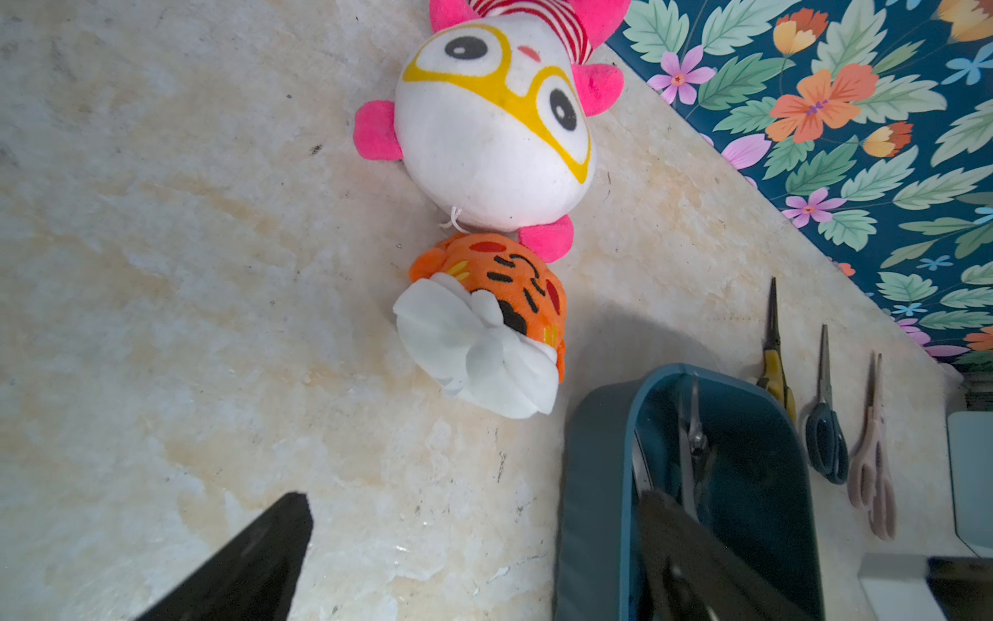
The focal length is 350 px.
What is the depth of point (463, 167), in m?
0.177
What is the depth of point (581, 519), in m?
0.197
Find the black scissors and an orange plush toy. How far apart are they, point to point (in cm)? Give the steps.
Black scissors: at (825, 438), depth ≈ 35.6 cm
Orange plush toy: at (481, 309), depth ≈ 16.0 cm
Gap in the image plane ≈ 37.6 cm
Depth gap = 35.6 - 16.0 = 19.6 cm
Distance = √(gap in the image plane² + depth gap²) = √(37.6² + 19.6²) = 42.4 cm
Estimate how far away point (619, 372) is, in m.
0.268
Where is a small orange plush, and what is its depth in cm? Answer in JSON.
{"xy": [484, 260], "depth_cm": 18.2}
